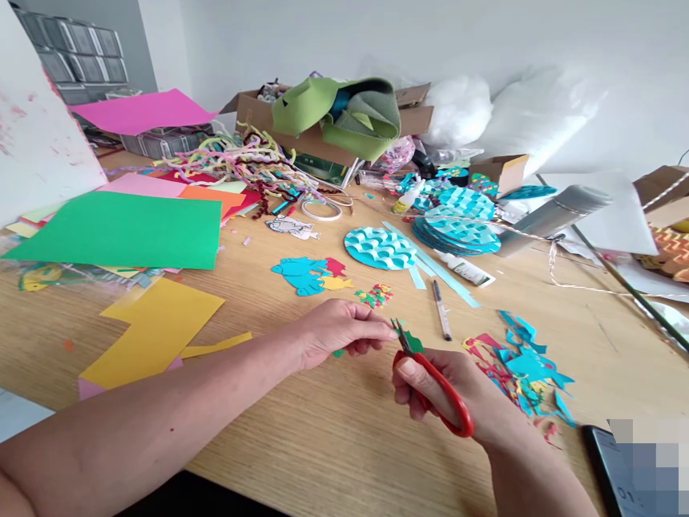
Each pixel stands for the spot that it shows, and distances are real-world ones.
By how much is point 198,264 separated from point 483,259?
1.859 ft

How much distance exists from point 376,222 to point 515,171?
0.514m

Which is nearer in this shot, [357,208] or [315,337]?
[315,337]

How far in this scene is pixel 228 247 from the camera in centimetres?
38.0

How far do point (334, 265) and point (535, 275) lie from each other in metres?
0.449

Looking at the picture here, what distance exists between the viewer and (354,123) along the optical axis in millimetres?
429

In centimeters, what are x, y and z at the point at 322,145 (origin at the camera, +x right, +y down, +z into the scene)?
(-5.2, -33.9, 54.9)

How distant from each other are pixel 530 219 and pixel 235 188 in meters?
0.591

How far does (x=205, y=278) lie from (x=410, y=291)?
1.053 ft

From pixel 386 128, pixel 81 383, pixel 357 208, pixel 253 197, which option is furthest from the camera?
pixel 357 208

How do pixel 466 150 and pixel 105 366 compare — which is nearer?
pixel 105 366

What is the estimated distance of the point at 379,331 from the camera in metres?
0.243

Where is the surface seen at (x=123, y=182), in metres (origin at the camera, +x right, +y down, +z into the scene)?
(-0.415, -0.190, 0.397)

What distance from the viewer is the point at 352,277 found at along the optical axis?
1.373 feet

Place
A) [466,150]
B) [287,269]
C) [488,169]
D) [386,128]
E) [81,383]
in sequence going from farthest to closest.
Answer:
[466,150] > [488,169] > [386,128] > [287,269] > [81,383]

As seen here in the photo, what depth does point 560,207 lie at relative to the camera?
0.512 m

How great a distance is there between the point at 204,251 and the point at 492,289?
1.670ft

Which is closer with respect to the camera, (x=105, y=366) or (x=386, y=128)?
(x=105, y=366)

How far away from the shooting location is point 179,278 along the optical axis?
0.315 m

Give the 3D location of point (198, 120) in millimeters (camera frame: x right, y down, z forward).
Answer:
(-355, -447, 538)

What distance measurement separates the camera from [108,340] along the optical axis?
0.236 meters

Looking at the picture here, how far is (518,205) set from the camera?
2.570ft

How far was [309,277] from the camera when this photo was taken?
39.1 centimetres
